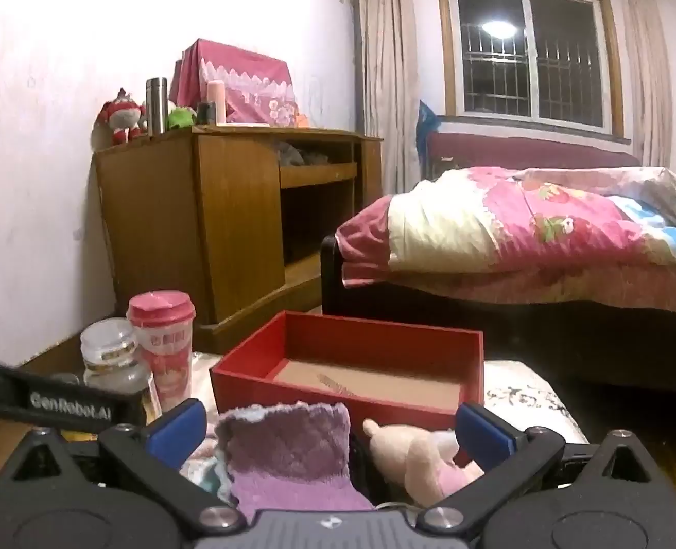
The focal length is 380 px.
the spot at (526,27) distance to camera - 247 cm.
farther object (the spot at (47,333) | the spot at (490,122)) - The spot at (490,122).
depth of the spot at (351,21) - 265 cm.
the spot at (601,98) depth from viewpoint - 240 cm.
